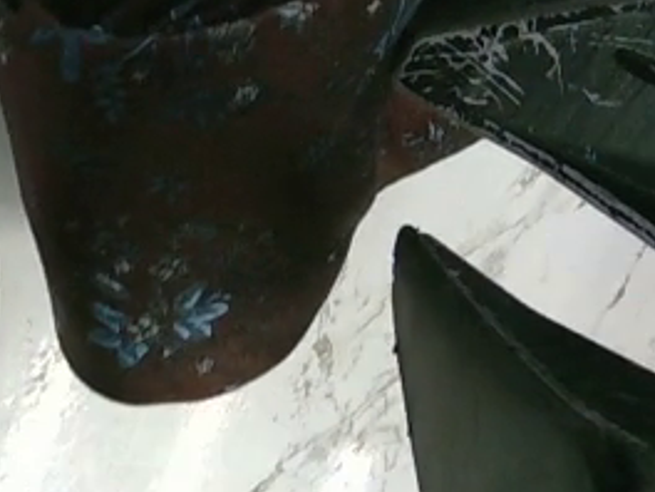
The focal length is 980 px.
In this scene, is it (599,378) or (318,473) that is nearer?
(599,378)

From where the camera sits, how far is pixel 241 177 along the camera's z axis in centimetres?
13.5

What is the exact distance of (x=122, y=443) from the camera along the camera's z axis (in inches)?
8.88

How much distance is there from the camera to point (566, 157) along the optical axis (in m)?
0.165

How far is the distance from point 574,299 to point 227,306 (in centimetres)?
20.4

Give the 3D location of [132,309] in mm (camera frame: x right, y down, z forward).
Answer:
(-29, 9, 143)

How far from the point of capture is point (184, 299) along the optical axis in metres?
0.144

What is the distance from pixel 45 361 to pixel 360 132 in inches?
3.44

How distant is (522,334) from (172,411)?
0.139 m

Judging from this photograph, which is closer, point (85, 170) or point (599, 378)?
point (599, 378)

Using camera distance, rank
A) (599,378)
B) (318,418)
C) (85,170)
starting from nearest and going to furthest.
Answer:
(599,378) < (85,170) < (318,418)

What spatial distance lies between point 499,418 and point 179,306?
0.059m

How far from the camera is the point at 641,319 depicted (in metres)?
0.375

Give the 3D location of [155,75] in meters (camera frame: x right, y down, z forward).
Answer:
(-0.022, -0.021, 0.119)

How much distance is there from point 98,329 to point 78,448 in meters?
0.081

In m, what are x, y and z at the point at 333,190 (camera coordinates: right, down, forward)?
(0.001, -0.009, 0.150)

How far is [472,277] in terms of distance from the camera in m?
0.129

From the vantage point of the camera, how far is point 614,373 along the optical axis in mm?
98

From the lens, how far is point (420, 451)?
0.137 meters

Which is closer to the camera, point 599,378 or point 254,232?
point 599,378

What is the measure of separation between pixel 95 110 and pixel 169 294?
3.4 centimetres

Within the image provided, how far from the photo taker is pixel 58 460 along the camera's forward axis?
0.215 metres

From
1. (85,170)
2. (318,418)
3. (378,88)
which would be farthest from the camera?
(318,418)
